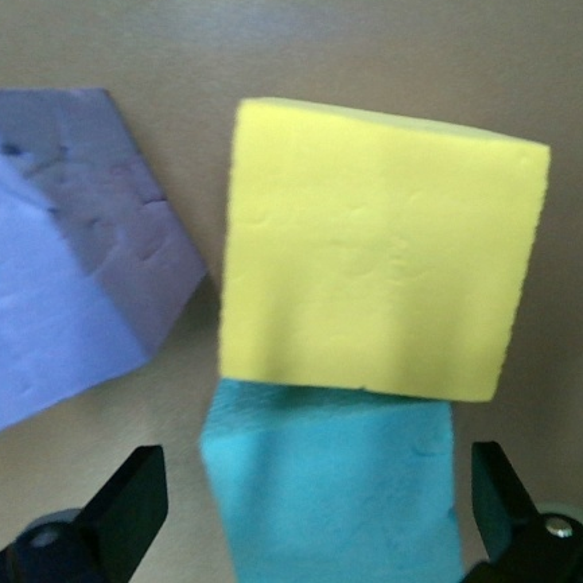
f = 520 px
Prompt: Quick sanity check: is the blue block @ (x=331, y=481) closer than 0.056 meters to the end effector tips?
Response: Yep.

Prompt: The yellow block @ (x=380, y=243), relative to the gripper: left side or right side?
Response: Right.

